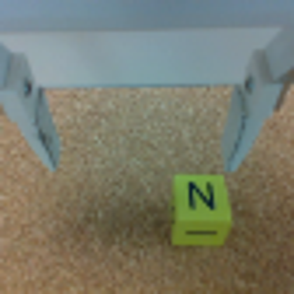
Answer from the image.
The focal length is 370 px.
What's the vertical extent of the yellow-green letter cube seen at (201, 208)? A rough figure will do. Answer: 4 cm
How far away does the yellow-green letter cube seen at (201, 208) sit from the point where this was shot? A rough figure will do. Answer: 23 cm
